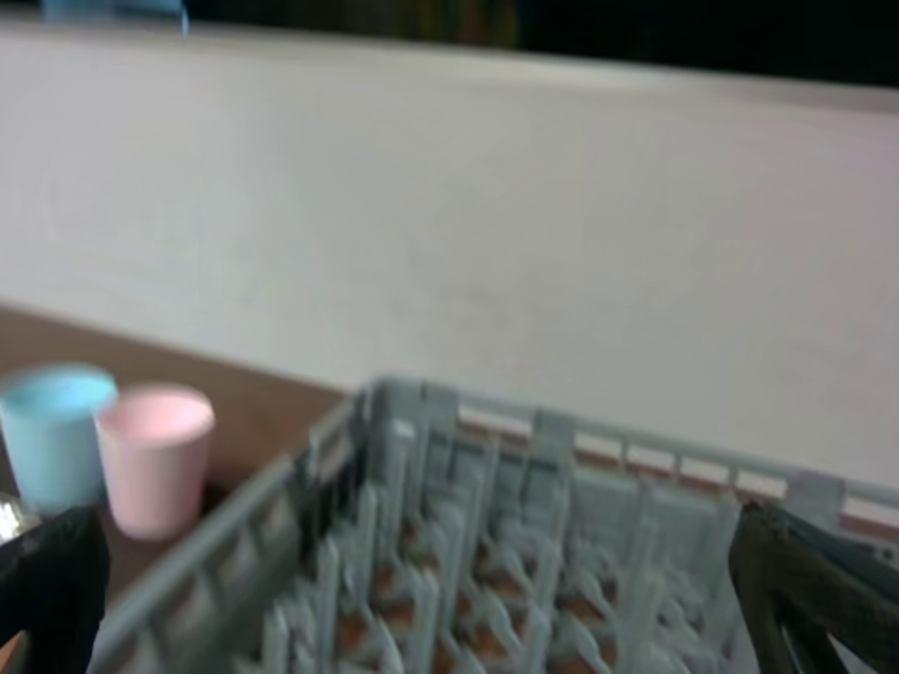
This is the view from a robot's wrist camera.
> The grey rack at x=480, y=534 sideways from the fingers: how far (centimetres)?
4.1 centimetres right, more or less.
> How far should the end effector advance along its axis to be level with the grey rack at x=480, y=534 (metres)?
About 0.280 metres.
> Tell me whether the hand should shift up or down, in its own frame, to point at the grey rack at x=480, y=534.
Go down.
